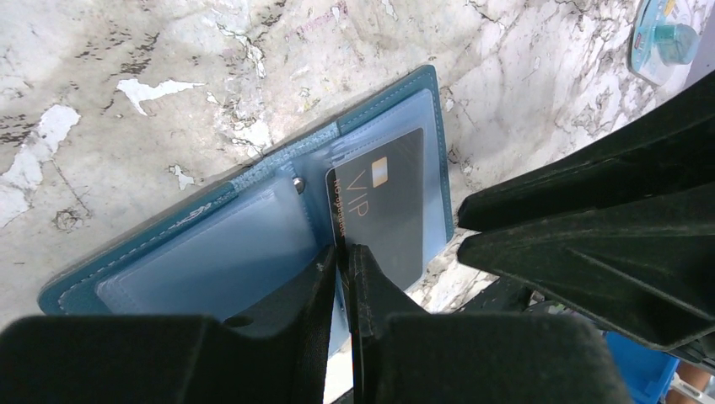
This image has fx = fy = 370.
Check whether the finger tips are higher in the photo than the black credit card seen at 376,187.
No.
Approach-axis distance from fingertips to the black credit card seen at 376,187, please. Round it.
About 2 cm.
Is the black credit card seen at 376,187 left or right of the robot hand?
Right.
